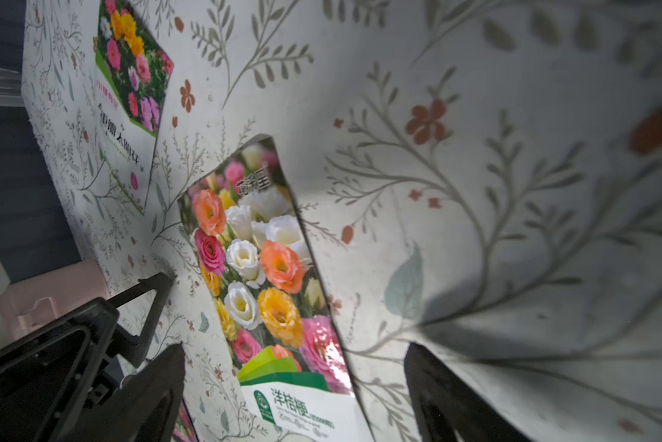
Q: I need to point straight at the hollyhock packet located at 242,229. How much left/right, how much up/down?
A: Left: 3.7 cm and up: 1.2 cm
Q: What's the along-axis gap between the gripper tips and the hollyhock packet located at 242,229?
A: About 7.3 cm
